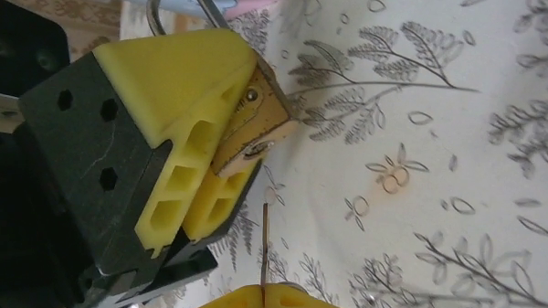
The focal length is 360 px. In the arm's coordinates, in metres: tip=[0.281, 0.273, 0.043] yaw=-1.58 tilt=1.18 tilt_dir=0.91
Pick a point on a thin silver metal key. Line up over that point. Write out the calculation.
Thin silver metal key: at (265, 243)
Spot straight below the gripper: (351, 291)
Offset right in the picture ~ -0.046 m
Offset up in the picture ~ 0.013 m
Picture right, in the arm's axes = (cos(yaw), sin(yaw)) = (cos(-1.58), sin(-1.58)) = (-0.009, -1.000)
Picture up, in the arm's axes = (-sin(yaw), cos(yaw)) = (1.000, -0.009)
Move = offset right * picture right + offset up * picture up = -0.046 * (-0.009, -1.000) + 0.013 * (1.000, -0.009) = (0.013, 0.046) m
New position = tip + move = (0.281, 0.273) + (0.013, 0.046) = (0.294, 0.319) m
Length of the move = sqrt(0.013**2 + 0.046**2) = 0.048 m
Lined up to begin with (within 0.02 m)? 0.048 >= 0.02, so no
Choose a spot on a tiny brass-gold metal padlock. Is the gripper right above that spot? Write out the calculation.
Tiny brass-gold metal padlock: at (258, 127)
Spot straight below the gripper: (351, 291)
Offset right in the picture ~ 0.002 m
Offset up in the picture ~ 0.047 m
Picture right, in the arm's axes = (cos(yaw), sin(yaw)) = (cos(-1.58), sin(-1.58)) = (-0.009, -1.000)
Picture up, in the arm's axes = (-sin(yaw), cos(yaw)) = (1.000, -0.009)
Move = offset right * picture right + offset up * picture up = 0.002 * (-0.009, -1.000) + 0.047 * (1.000, -0.009) = (0.047, -0.002) m
New position = tip + move = (0.281, 0.273) + (0.047, -0.002) = (0.328, 0.271) m
Length of the move = sqrt(0.047**2 + (-0.002)**2) = 0.047 m
Lined up (within 0.02 m)? 0.047 >= 0.02, so no
